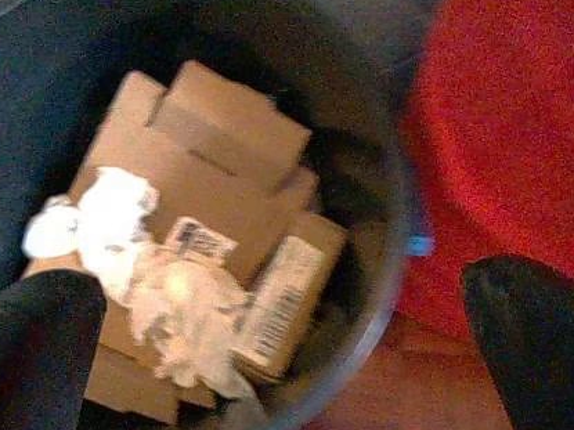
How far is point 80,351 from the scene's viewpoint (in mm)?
89

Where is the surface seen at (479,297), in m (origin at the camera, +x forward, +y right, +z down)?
(0.094, 0.033, 0.014)

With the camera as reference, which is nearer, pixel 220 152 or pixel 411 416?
pixel 220 152

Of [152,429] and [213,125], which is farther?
[213,125]

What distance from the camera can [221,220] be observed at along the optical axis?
429 mm

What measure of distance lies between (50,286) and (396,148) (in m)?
0.25

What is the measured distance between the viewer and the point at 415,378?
1.812 ft

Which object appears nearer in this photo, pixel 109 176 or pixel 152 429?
pixel 152 429

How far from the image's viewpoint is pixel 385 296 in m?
0.30

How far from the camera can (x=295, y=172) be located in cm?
43.2

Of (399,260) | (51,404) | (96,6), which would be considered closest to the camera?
(51,404)

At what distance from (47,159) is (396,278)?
28.9cm

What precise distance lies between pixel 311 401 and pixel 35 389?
0.23 m

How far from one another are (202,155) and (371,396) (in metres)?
0.30

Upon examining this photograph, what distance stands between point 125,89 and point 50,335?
360mm

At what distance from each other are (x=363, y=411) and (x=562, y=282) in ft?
1.66

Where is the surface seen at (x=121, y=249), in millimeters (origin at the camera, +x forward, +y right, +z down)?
(416, -123, 26)

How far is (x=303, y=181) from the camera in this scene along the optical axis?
427mm

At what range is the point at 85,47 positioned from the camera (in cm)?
40.4

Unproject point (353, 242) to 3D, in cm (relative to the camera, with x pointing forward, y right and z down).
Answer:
(38.8, 4.6, 2.0)

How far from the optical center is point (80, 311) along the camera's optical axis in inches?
3.52

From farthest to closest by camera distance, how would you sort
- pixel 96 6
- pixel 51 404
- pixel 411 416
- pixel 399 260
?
pixel 411 416, pixel 96 6, pixel 399 260, pixel 51 404

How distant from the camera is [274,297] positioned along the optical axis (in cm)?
40.1
